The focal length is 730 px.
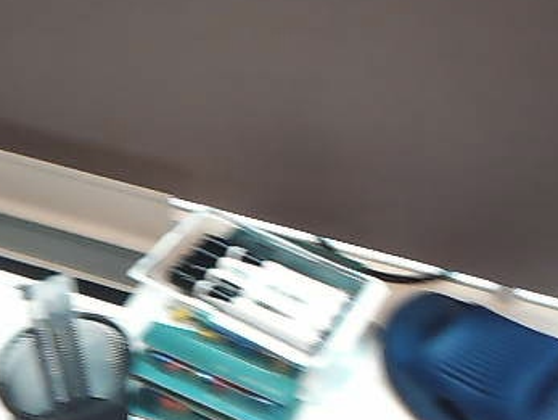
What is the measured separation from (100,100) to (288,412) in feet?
1.101

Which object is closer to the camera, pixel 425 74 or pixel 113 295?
pixel 425 74

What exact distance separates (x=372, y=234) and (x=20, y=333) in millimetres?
325

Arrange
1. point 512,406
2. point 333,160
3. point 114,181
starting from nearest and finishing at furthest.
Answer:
1. point 512,406
2. point 333,160
3. point 114,181

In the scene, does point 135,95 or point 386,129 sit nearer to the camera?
point 386,129

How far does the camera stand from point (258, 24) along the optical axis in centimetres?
58.1

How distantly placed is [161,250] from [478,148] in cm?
26.6

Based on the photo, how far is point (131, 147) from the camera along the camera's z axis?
0.707m

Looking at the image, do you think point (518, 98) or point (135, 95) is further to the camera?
point (135, 95)

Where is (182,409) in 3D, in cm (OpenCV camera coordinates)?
(-7.5, 15.5, 57.0)

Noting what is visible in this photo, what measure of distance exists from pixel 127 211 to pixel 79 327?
216 millimetres

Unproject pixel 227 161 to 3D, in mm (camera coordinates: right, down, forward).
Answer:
(-48, -45, 679)

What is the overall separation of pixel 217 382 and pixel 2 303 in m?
0.223

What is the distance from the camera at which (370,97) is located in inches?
23.20

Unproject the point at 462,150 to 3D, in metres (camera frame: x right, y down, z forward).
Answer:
(0.148, -0.048, 0.592)

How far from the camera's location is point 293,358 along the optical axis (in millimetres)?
543

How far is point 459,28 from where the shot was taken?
20.87 inches

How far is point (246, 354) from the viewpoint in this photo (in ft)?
1.848

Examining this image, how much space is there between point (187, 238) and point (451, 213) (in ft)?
0.747

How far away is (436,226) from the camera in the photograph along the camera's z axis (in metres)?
0.649

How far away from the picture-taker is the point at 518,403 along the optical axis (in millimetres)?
518

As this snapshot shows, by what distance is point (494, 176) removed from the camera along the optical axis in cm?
59.8

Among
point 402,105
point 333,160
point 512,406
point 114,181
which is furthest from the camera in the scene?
point 114,181
